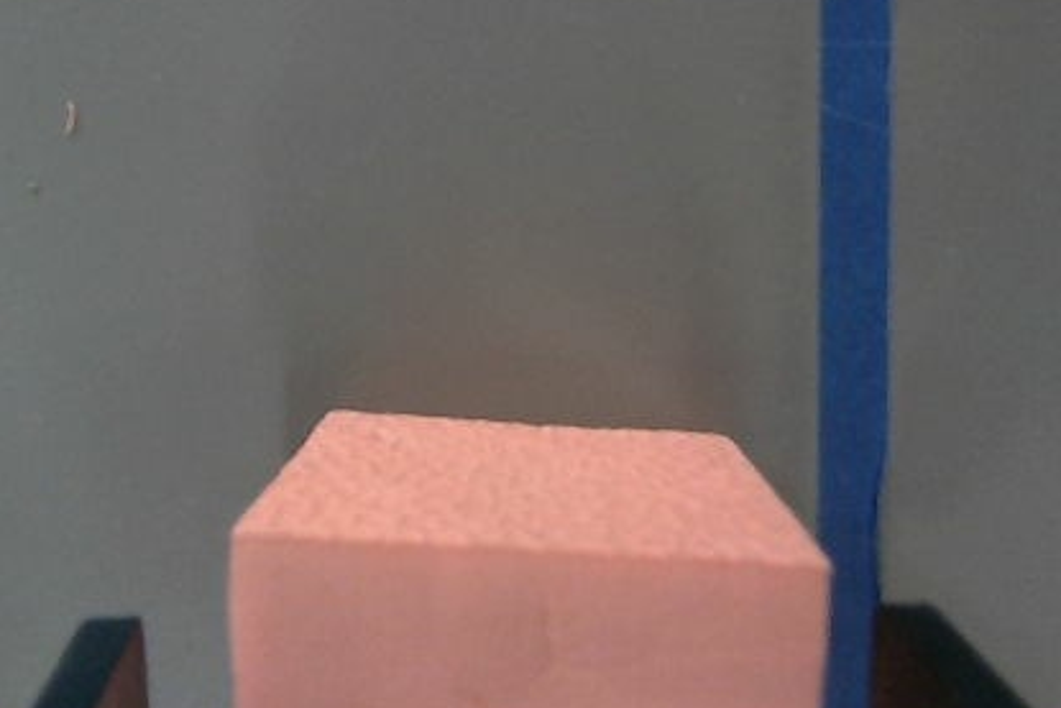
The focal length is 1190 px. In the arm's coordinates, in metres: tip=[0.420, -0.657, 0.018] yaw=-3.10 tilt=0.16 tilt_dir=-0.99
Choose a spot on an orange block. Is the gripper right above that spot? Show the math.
Orange block: pixel (499, 622)
Going straight down, the gripper lands at: (500, 637)
Offset right in the picture ≈ 0.002 m
Offset up in the picture ≈ 0.015 m
Picture right, in the arm's axes = (cos(yaw), sin(yaw)) = (cos(-3.10), sin(-3.10)) = (-0.999, -0.042)
Picture up, in the arm's axes = (-sin(yaw), cos(yaw)) = (0.042, -0.999)
Move = offset right * picture right + offset up * picture up = 0.002 * (-0.999, -0.042) + 0.015 * (0.042, -0.999) = (-0.001, -0.015) m
Target = tip + move = (0.420, -0.657) + (-0.001, -0.015) = (0.419, -0.672) m
Distance to move = sqrt((-0.001)^2 + (-0.015)^2) = 0.015 m
Lined up (within 0.02 m)? 0.015 < 0.02, so yes
